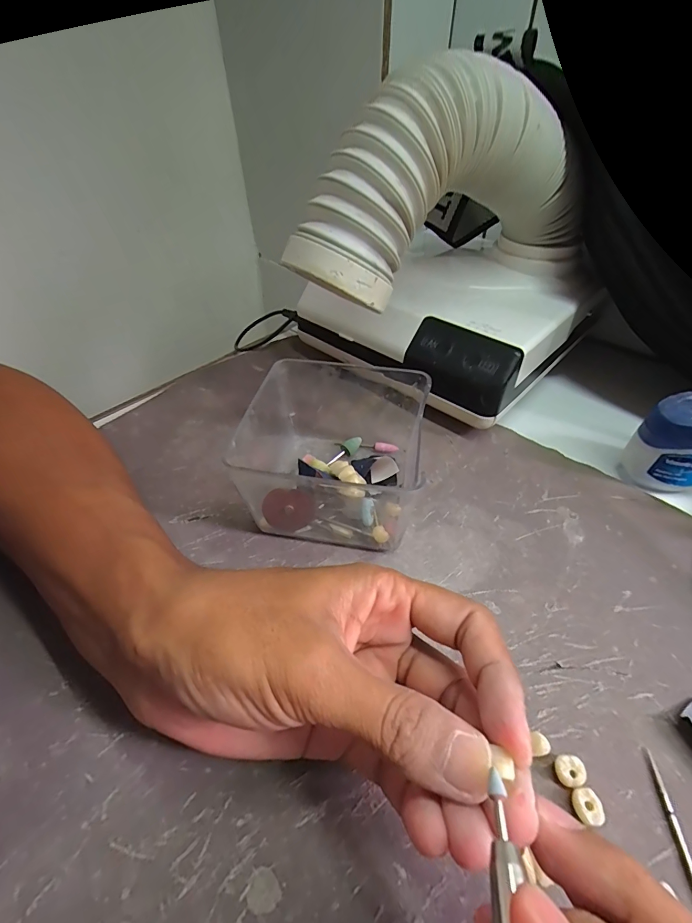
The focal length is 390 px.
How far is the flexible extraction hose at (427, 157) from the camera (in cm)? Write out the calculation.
Edge pixels: (284, 248), (578, 248)
True size ≈ 17.9 cm
Size in the image = 578 − 284 = 294 px
Depth = focal length × true size ÷ size in the image = 390 × 17.9 ÷ 294 = 23.7 cm
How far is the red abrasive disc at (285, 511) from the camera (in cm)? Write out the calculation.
Edge pixels: (261, 511), (315, 511)
True size ≈ 3.0 cm
Size in the image = 315 − 261 = 54 px
Depth = focal length × true size ÷ size in the image = 390 × 3.0 ÷ 54 = 21.7 cm
